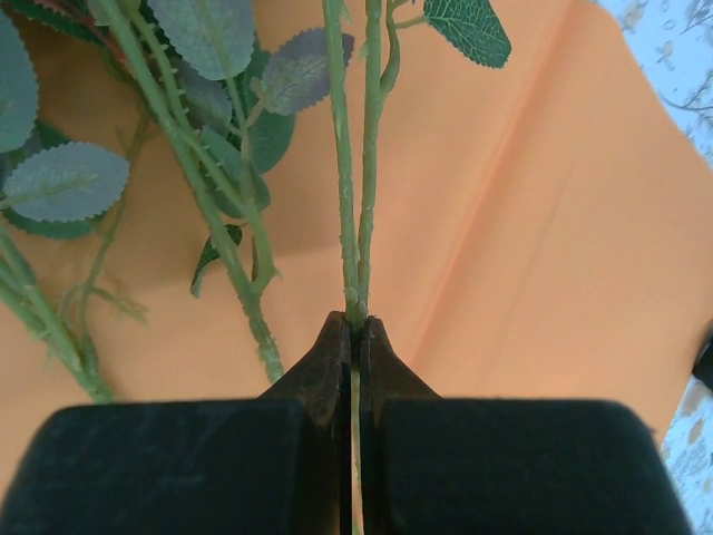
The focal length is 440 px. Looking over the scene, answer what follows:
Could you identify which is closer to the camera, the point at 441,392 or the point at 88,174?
the point at 88,174

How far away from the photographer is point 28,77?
102 mm

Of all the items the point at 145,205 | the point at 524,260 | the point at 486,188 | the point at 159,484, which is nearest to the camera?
the point at 159,484

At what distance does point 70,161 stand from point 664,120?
0.309m

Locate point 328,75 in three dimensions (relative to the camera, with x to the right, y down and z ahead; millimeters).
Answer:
(-7, -53, 120)

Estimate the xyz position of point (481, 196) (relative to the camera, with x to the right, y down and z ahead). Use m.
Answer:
(0.061, -0.034, 0.206)

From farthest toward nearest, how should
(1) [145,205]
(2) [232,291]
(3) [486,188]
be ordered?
1. (3) [486,188]
2. (2) [232,291]
3. (1) [145,205]

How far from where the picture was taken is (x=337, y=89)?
12.2 cm

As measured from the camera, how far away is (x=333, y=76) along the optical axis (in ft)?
0.392

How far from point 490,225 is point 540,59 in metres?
0.082

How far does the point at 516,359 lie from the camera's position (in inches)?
9.55

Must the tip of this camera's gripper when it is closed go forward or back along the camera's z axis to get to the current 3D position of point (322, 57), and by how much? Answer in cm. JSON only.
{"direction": "back", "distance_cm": 3.2}

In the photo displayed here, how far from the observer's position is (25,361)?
0.135 m

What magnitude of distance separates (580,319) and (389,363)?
0.690ft

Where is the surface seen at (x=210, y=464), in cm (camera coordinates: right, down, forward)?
(-1.0, 1.4, 3.1)

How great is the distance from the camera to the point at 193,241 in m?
0.151

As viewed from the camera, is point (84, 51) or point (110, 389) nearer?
point (84, 51)

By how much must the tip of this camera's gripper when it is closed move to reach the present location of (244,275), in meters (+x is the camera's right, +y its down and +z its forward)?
(-0.040, -0.016, 0.008)

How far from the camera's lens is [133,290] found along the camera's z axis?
14.5cm

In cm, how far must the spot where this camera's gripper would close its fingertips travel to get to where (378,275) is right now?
4.3

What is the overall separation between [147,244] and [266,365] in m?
0.064

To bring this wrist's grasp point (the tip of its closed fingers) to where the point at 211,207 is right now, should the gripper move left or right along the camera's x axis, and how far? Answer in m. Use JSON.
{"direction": "left", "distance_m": 0.048}

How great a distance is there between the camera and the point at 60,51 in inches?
4.85

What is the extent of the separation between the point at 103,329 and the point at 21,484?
128 millimetres

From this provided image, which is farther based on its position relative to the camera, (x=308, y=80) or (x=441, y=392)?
(x=441, y=392)

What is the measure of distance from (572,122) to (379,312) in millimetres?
144

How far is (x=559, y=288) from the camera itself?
248mm
